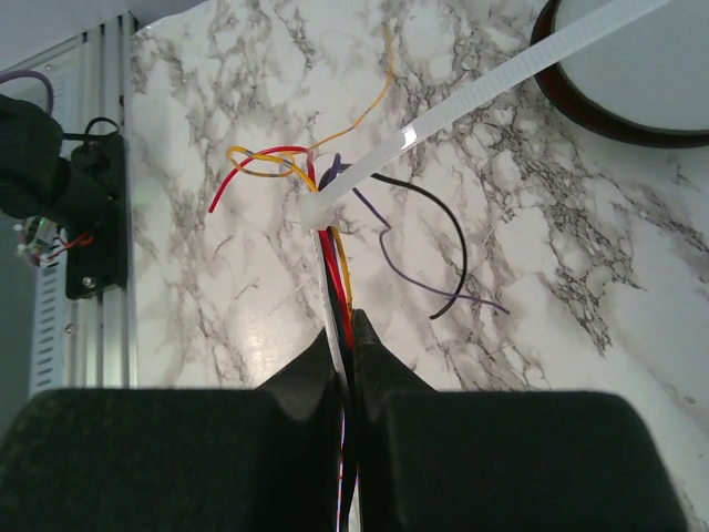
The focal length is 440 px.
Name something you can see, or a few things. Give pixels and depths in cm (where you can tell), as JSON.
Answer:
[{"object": "white zip tie", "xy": [321, 211]}, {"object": "wires", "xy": [330, 266]}, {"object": "round dish", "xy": [571, 105], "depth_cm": 34.5}]

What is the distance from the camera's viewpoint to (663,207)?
326 millimetres

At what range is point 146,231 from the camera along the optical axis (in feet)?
1.499

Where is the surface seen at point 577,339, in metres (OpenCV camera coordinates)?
(0.160, 0.052, 0.313)

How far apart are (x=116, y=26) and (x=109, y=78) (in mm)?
94

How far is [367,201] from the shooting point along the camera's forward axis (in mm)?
395

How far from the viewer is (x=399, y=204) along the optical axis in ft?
1.271

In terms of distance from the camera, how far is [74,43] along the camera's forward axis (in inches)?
24.25

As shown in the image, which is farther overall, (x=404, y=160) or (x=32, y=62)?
(x=32, y=62)

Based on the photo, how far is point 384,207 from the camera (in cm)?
39.0

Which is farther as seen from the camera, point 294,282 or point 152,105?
point 152,105

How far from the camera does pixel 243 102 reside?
18.94 inches

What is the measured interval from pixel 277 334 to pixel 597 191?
288 mm

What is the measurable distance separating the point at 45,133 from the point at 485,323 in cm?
41.6

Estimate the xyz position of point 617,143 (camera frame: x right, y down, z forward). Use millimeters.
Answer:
(213, -102, 352)

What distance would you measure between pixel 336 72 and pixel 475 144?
6.91 inches

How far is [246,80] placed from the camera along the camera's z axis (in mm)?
491

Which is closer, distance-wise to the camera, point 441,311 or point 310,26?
point 441,311
